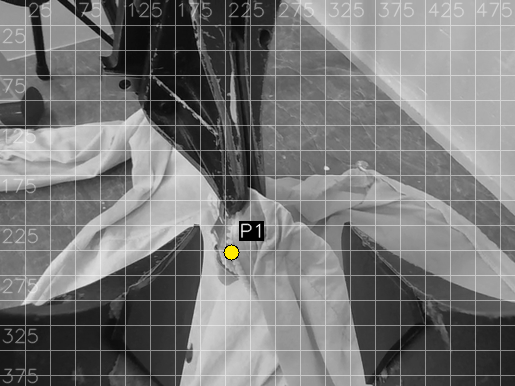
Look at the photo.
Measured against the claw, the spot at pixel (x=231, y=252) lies left.
